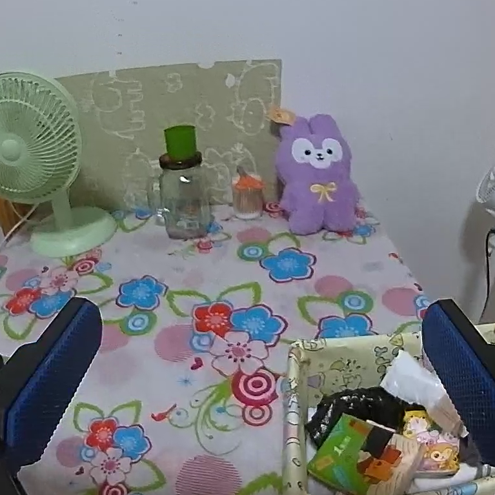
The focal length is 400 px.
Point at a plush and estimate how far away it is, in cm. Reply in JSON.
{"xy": [312, 162], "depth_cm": 67.2}
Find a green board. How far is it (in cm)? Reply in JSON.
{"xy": [129, 107], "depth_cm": 72.2}
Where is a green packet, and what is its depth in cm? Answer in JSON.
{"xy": [362, 459], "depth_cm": 22.2}
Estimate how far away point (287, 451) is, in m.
0.21
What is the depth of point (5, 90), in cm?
47.2
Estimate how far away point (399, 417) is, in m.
0.27
